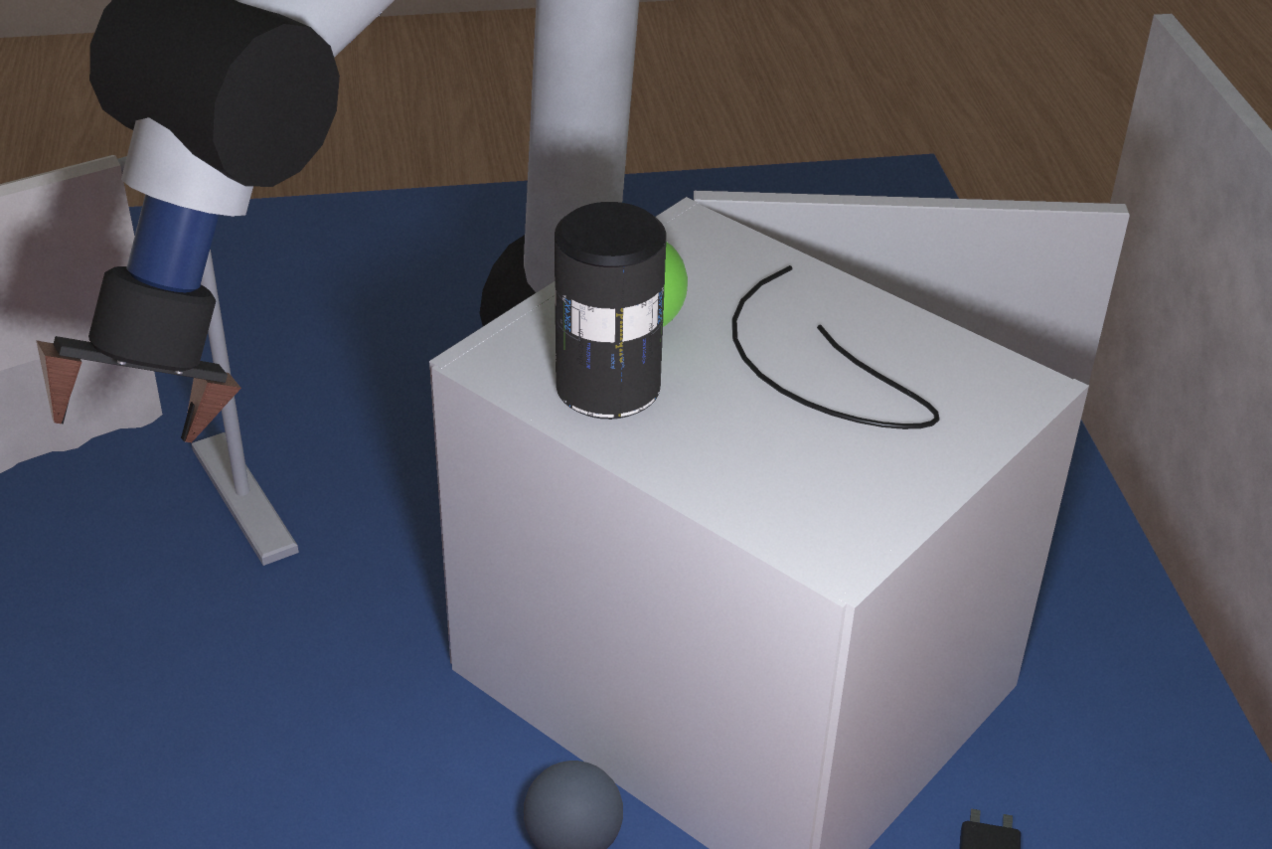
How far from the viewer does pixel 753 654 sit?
3.387ft

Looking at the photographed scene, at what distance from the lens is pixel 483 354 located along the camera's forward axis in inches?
44.22

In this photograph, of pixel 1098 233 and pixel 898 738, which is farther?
pixel 1098 233

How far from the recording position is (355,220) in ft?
5.761

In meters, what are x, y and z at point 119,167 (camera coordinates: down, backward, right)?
(-0.176, -1.189, -0.354)

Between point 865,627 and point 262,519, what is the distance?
600 mm

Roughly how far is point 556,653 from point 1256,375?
843mm

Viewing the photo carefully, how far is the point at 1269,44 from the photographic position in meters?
3.922

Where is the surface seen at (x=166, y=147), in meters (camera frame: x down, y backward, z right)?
(-0.154, -0.964, -0.261)

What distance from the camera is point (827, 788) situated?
1.056 metres

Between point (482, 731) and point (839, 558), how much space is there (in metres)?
0.378

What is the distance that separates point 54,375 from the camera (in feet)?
3.267

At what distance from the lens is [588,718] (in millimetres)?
1197

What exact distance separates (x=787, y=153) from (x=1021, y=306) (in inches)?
88.01

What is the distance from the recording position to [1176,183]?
5.934ft

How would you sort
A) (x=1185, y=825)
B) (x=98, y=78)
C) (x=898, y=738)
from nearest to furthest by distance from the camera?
(x=98, y=78) < (x=898, y=738) < (x=1185, y=825)

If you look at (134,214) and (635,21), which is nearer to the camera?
(635,21)
